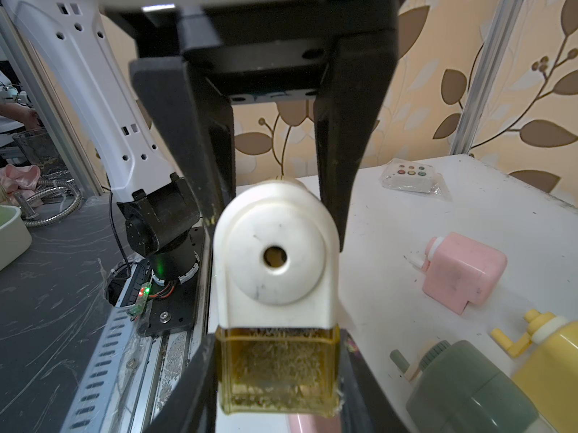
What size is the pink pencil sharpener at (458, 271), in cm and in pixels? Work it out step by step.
Physical size ≈ 8.7 cm
Endpoints: (442, 304), (474, 240)
Apparent size = √((474 − 442)² + (304 − 240)²) = 72 px
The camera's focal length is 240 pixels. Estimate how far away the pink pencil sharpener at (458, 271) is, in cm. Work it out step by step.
Depth = focal length × physical size ÷ apparent size = 240 × 8.7 ÷ 72 = 29.0 cm
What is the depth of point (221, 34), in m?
0.073
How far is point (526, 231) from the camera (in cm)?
42.5
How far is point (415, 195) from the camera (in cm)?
53.8
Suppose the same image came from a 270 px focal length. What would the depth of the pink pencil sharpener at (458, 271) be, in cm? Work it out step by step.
Depth = focal length × physical size ÷ apparent size = 270 × 8.7 ÷ 72 = 32.6 cm
